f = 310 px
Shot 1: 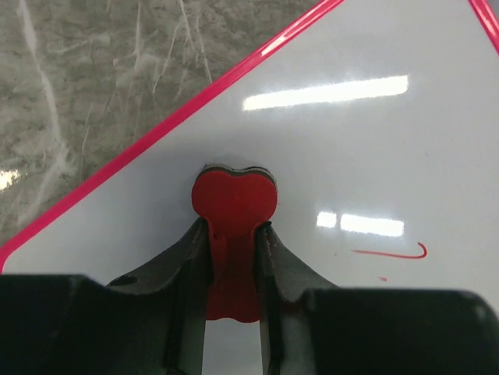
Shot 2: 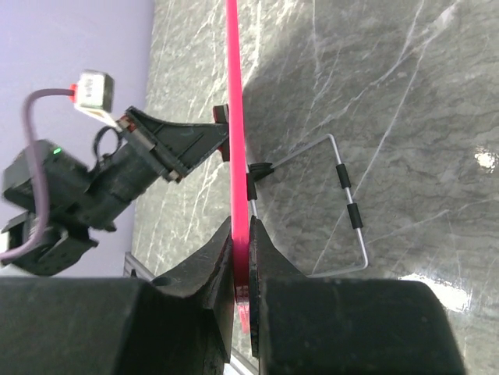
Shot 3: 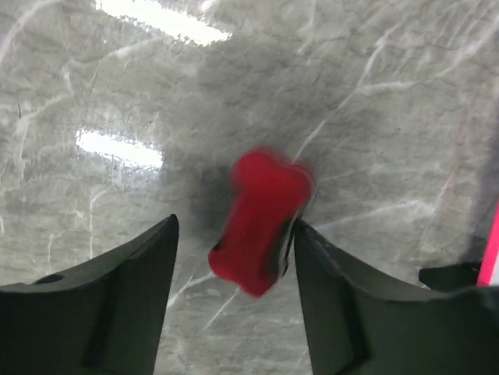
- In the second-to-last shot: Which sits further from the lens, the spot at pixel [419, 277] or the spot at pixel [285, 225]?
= spot at pixel [285, 225]
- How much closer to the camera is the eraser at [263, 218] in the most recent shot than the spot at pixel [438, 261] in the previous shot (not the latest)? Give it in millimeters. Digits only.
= 116
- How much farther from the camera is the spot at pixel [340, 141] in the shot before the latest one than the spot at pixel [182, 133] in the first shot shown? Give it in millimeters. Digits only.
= 193
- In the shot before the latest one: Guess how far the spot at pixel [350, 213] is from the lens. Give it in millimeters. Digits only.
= 323
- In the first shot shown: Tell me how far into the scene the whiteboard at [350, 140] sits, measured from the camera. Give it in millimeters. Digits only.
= 151
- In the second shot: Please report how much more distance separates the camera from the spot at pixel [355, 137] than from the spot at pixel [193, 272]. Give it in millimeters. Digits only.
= 248
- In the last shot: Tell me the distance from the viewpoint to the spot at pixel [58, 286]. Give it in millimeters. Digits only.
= 66
